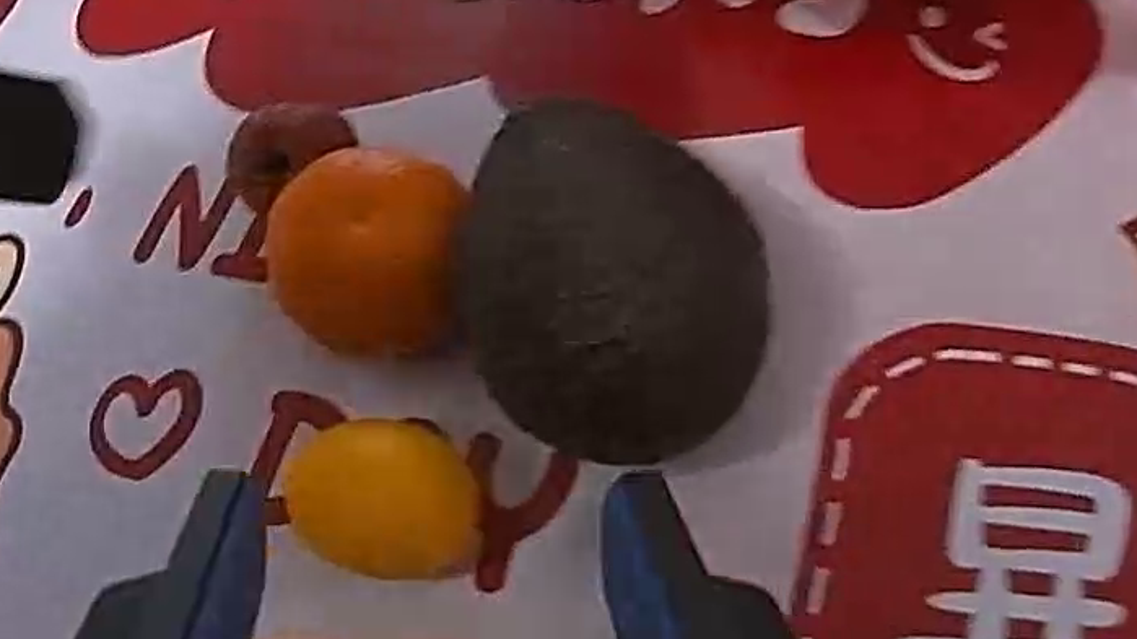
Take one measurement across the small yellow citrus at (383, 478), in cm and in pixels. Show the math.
Physical size ≈ 3.0 cm
Edge pixels: (383, 418), (383, 579)
Size in the image = 579 - 418 = 161 px
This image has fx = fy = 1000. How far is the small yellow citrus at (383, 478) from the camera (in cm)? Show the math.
Distance = focal length * physical size / size in the image = 1000 * 3.0 / 161 = 18.6 cm
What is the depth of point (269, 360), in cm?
22.6
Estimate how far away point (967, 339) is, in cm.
18.3
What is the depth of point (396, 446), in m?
0.18
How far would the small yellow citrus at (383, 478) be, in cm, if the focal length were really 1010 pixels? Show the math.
Distance = focal length * physical size / size in the image = 1010 * 3.0 / 161 = 18.8 cm
